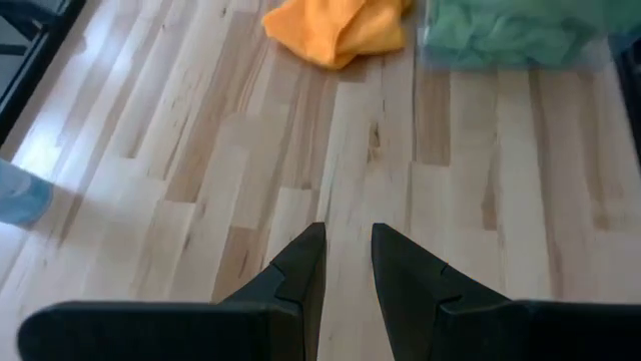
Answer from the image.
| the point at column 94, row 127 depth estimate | 403 millimetres. |
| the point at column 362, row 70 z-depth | 400 millimetres. |
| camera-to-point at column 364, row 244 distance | 318 millimetres. |
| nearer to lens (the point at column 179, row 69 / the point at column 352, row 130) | The point at column 352, row 130. |
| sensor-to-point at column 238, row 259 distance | 323 millimetres. |
